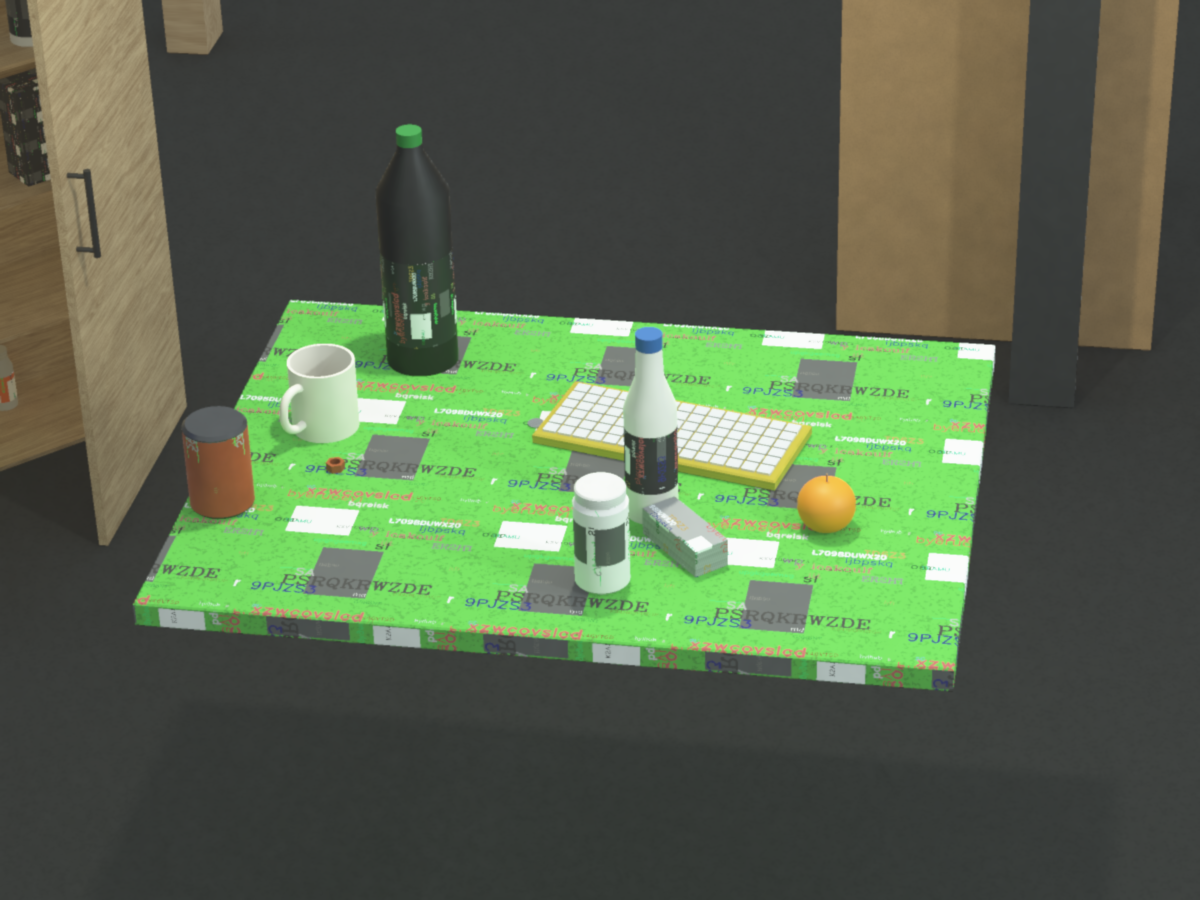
the depth at the nut near (x=335, y=465)? Report lengths in feet. Reply in plain English.
From where the picture was taken, the nut near (x=335, y=465) is about 11.8 ft away.
between point (x=1175, y=109) and the mug near (x=321, y=394) which is further from camera
Reply in plain English.
Out of point (x=1175, y=109) and the mug near (x=321, y=394), the one further from the camera is point (x=1175, y=109).
Camera-to-point (x=327, y=96) range? Report lengths in feet. Reply in plain English.
Point (x=327, y=96) sits 20.0 ft from the camera.
Does point (x=732, y=75) lie farther from the camera than the box near (x=685, y=536)?
yep
I need the actual distance from the mug near (x=321, y=394) to the jar near (x=601, y=533), not the on-screen one. Report lengths in feet. Reply in plain English.
As the crow flies, the mug near (x=321, y=394) to the jar near (x=601, y=533) is 1.5 ft.
Give the 3D distance separating the nut near (x=335, y=465) and the box near (x=685, y=536). Report lengths in feet. Reply in plain English.
Measured in 3D, the distance from the nut near (x=335, y=465) to the box near (x=685, y=536) is 1.5 ft.
Work out how far point (x=271, y=563) is from the camera's viewpoint. Report lengths in feet. Reply in plain English.
Point (x=271, y=563) has a depth from the camera of 11.3 ft.
